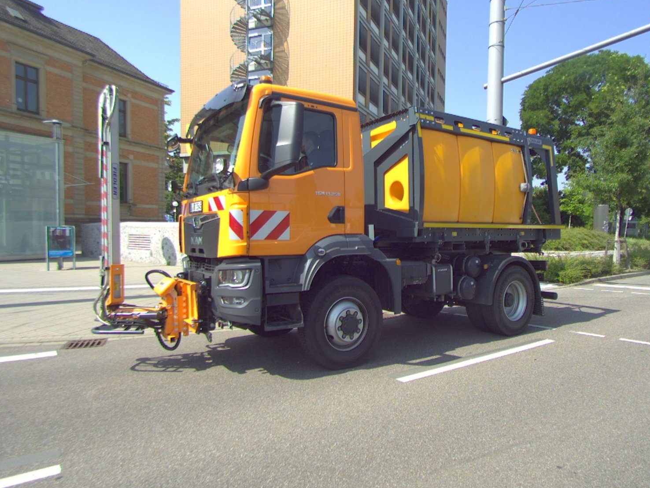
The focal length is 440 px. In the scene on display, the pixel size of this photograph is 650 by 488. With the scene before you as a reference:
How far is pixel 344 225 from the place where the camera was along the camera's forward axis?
192 inches

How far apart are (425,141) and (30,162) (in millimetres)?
15565

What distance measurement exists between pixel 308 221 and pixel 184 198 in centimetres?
226

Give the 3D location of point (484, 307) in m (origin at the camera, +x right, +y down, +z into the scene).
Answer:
(2.42, 0.93, 6.51)

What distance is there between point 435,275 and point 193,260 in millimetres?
3180

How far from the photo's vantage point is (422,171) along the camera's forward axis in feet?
18.0

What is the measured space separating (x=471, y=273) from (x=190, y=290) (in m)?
3.80

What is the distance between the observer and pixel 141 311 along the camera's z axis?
193 inches

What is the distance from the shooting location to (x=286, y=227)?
449cm

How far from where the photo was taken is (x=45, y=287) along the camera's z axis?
10.0m

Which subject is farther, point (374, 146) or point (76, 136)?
point (76, 136)

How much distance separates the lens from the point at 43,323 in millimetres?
7082

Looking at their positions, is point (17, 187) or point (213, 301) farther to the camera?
point (17, 187)

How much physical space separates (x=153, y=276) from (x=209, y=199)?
134cm

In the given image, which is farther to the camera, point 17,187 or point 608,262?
point 17,187

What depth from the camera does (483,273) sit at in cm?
629

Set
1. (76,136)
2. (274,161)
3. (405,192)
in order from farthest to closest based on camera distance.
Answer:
(76,136) > (274,161) > (405,192)

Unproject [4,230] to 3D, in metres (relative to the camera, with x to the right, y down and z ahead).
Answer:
(-10.72, -0.45, 15.23)

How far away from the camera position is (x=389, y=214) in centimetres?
589

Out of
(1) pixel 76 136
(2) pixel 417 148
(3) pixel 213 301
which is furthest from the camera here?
(1) pixel 76 136

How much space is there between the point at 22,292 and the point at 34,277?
2.01 meters

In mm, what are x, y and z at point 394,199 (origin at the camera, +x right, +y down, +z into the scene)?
(985, -611, 6117)

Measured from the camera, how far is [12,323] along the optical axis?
23.1ft
